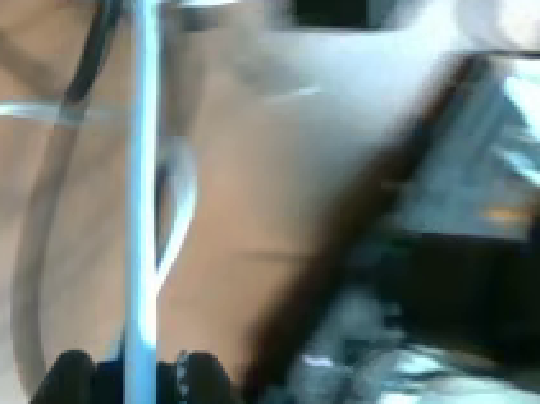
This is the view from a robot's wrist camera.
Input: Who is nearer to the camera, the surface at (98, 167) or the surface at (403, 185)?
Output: The surface at (98, 167)
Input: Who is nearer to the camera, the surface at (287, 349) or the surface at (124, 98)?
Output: The surface at (124, 98)
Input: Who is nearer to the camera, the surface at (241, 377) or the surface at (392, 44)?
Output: The surface at (241, 377)
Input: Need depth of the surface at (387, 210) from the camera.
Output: 0.521 m
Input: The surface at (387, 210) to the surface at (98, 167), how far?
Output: 0.216 m
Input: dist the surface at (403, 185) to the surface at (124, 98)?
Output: 0.219 m
